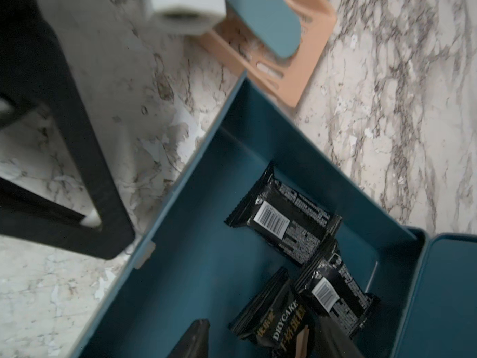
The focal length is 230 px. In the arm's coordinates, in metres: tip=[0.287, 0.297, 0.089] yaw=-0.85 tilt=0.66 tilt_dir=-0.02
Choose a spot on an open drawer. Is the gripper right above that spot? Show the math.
Open drawer: pixel (183, 284)
Going straight down, the gripper lands at: (208, 281)
Offset right in the picture ≈ -0.017 m
Offset up in the picture ≈ 0.000 m
Picture right, in the arm's axes = (cos(yaw), sin(yaw)) = (cos(-0.85), sin(-0.85)) = (0.660, -0.751)
Picture up, in the arm's axes = (-sin(yaw), cos(yaw)) = (0.751, 0.660)
Move = offset right * picture right + offset up * picture up = -0.017 * (0.660, -0.751) + 0.000 * (0.751, 0.660) = (-0.011, 0.013) m
New position = tip + move = (0.287, 0.297) + (-0.011, 0.013) = (0.276, 0.310) m
Distance to move = sqrt((-0.011)^2 + 0.013^2) = 0.017 m
Lined up (within 0.02 m)? 0.017 < 0.02, so yes
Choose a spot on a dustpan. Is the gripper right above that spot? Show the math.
Dustpan: pixel (314, 42)
Going straight down, the gripper lands at: (208, 281)
Offset right in the picture ≈ 0.075 m
Offset up in the picture ≈ 0.169 m
Picture right, in the arm's axes = (cos(yaw), sin(yaw)) = (cos(-0.85), sin(-0.85)) = (0.660, -0.751)
Picture up, in the arm's axes = (-sin(yaw), cos(yaw)) = (0.751, 0.660)
Move = offset right * picture right + offset up * picture up = 0.075 * (0.660, -0.751) + 0.169 * (0.751, 0.660) = (0.176, 0.055) m
New position = tip + move = (0.287, 0.297) + (0.176, 0.055) = (0.463, 0.352) m
Distance to move = sqrt(0.176^2 + 0.055^2) = 0.184 m
Lined up (within 0.02 m)? 0.184 >= 0.02, so no
